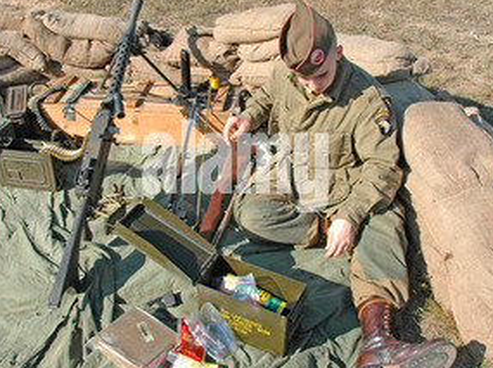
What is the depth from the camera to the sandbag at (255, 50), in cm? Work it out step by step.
Edges: (238, 55), (278, 49)
Physical size across the line of sight ≈ 37.0 cm
Size in the image = √((278 - 238)² + (55 - 49)²) = 40 px
Focal length ≈ 530 px
Distance from the camera = focal length · physical size / size in the image = 530 · 37.0 / 40 = 490.2 cm
